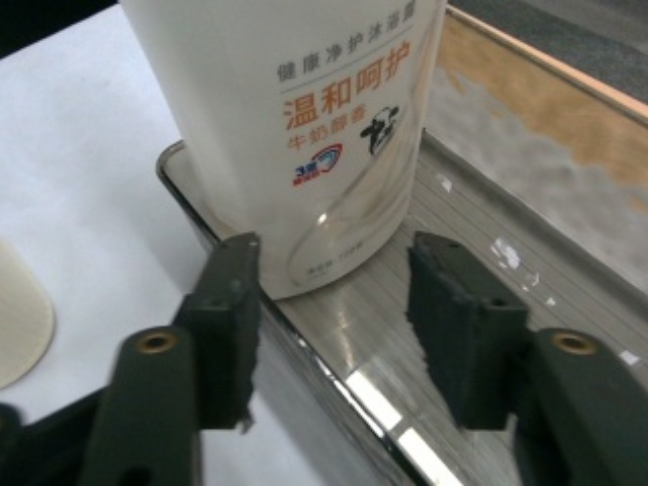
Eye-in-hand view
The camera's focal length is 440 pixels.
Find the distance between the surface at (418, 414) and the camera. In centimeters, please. Around 18.8 cm.
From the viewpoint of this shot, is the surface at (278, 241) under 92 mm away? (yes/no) No
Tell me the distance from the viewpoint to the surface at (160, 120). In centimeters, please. Depth: 28.8 cm.
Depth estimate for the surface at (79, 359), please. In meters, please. It's 0.205 m away.
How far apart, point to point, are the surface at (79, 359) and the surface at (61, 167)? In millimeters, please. Just about 133 mm.
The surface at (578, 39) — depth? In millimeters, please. 1295 mm.
